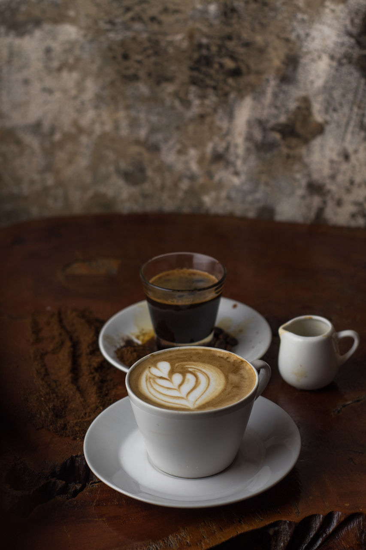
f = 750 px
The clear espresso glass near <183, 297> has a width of 6.7 cm.
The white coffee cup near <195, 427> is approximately 9.2 cm in width.
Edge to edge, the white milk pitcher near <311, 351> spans 5.8 cm.
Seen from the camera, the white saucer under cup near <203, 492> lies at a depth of 49.4 cm.
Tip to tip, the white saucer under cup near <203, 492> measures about 14.3 cm.
